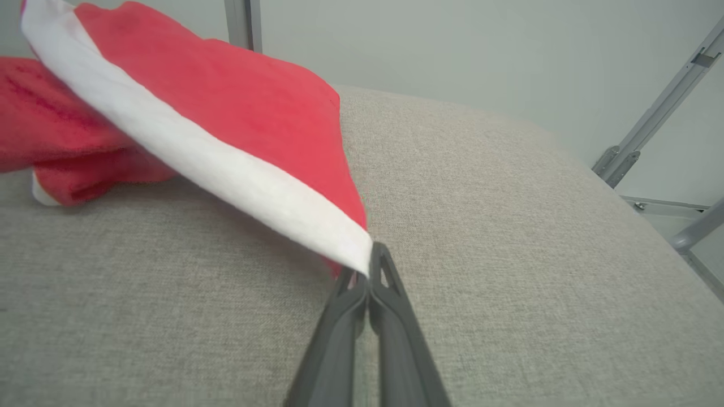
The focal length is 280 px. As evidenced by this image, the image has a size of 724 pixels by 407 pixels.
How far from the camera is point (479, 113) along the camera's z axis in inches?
13.30

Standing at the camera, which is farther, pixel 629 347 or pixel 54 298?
pixel 629 347

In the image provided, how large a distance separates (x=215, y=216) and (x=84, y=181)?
0.06 m

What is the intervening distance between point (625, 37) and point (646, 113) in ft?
0.79

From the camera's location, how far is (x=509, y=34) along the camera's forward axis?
568mm

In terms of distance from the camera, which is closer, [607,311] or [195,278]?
[195,278]

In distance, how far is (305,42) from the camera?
57.0 cm

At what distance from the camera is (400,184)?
0.628 feet

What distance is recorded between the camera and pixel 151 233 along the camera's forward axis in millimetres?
124

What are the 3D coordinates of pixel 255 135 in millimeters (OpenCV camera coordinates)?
(-58, -49, 151)

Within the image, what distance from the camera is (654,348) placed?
0.14 metres

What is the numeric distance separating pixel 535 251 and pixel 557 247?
20 millimetres

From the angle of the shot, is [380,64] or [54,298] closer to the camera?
[54,298]

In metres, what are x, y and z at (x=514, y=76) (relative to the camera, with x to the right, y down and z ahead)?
(0.345, -0.341, 0.626)

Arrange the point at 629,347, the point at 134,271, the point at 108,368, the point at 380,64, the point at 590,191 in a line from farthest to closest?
the point at 380,64 > the point at 590,191 > the point at 629,347 > the point at 134,271 > the point at 108,368

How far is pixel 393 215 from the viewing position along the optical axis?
0.17 m

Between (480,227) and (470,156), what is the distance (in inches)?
3.65

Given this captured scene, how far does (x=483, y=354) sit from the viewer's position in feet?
0.40

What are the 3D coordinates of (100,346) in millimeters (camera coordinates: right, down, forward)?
(-92, 42, 94)

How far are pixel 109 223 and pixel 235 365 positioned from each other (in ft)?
0.29

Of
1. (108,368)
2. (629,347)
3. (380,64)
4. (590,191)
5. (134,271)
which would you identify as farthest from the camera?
(380,64)

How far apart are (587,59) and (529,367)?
0.78 meters

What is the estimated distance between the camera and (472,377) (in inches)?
4.47
